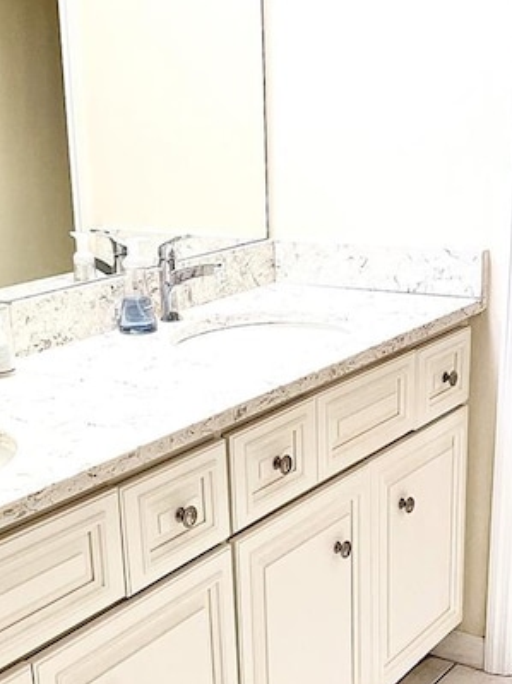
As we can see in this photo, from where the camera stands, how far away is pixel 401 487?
2.13 meters

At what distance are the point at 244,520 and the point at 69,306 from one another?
0.60 m

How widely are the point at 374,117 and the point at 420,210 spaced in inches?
8.6

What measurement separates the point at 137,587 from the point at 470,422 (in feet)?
3.65

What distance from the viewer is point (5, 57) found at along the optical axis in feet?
6.57

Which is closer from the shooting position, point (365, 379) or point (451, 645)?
point (365, 379)

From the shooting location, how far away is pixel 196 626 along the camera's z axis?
63.2 inches

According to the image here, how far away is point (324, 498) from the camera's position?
74.3 inches

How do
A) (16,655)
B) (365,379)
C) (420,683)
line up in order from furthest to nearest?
(420,683)
(365,379)
(16,655)

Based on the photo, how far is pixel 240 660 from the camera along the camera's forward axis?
1.72 meters

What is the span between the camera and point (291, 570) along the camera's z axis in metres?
1.82

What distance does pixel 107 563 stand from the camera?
1420mm

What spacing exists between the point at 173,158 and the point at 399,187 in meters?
0.48

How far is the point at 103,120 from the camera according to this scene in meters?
2.24

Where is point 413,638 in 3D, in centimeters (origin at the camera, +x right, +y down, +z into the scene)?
(33, 62, 226)

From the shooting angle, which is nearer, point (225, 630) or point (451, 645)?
point (225, 630)

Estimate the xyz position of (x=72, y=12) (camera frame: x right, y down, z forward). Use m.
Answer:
(-0.35, -0.62, 2.16)

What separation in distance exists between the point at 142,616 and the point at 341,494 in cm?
55

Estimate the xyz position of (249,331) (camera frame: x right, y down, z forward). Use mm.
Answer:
(-14, -18, 2217)

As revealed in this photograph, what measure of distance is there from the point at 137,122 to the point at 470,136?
2.21 feet

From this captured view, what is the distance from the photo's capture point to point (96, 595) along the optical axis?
1406 millimetres

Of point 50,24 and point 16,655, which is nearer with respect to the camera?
point 16,655

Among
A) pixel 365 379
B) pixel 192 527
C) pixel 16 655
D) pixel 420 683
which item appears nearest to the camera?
pixel 16 655
